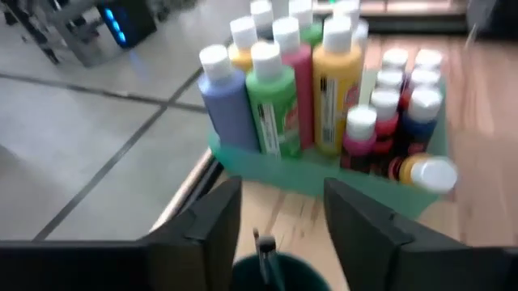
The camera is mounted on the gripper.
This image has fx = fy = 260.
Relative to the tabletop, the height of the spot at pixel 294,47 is 5.7 inches.
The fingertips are 7.2 inches off the tabletop.
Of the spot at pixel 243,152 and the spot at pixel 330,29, the spot at pixel 330,29 is higher.
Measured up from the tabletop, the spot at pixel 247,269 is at 3.9 inches.
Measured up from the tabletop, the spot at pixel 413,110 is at 3.5 inches.
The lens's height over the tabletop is 10.9 inches.
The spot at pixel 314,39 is 5.3 inches above the tabletop.
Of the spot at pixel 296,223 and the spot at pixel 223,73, the spot at pixel 296,223 is lower.
